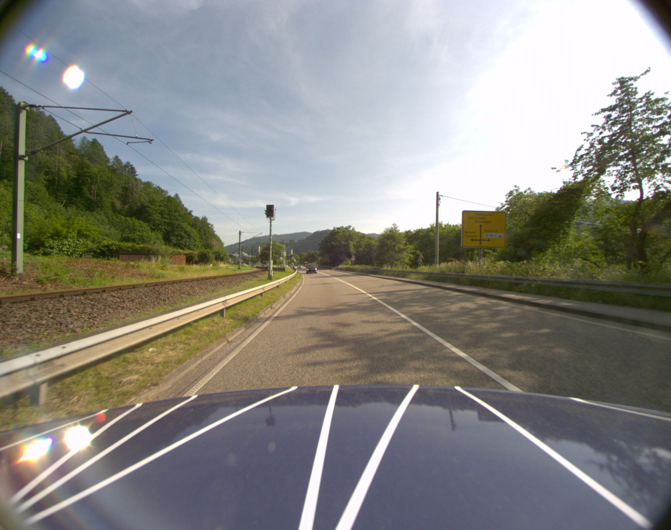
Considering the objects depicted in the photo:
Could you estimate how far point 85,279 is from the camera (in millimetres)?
12368

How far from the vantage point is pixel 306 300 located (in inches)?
452

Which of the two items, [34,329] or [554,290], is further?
[554,290]

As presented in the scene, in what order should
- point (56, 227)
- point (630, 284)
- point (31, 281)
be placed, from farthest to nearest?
point (56, 227)
point (31, 281)
point (630, 284)

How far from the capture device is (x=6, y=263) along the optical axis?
10675 millimetres

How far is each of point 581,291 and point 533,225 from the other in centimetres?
1300

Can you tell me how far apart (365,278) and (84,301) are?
2023 centimetres

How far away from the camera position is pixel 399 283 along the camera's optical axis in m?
16.9

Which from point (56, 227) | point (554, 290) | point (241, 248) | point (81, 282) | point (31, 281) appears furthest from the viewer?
point (241, 248)

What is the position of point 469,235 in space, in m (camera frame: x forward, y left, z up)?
(14.32, -8.05, 1.92)

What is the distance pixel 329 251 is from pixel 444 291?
6440cm

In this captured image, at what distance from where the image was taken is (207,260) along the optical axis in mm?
46598

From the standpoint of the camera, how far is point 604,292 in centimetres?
688

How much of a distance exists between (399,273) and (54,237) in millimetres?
27019

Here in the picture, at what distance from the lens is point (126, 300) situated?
743 centimetres

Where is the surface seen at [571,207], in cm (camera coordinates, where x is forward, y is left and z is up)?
(1676, -1671, 428)

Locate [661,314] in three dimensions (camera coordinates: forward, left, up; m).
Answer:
(5.51, -7.60, -1.10)

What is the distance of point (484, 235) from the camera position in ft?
47.0

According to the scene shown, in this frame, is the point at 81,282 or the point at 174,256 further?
the point at 174,256

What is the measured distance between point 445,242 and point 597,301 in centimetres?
5372

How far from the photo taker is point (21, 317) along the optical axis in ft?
16.0

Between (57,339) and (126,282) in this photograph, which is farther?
(126,282)

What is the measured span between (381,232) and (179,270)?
87.4ft
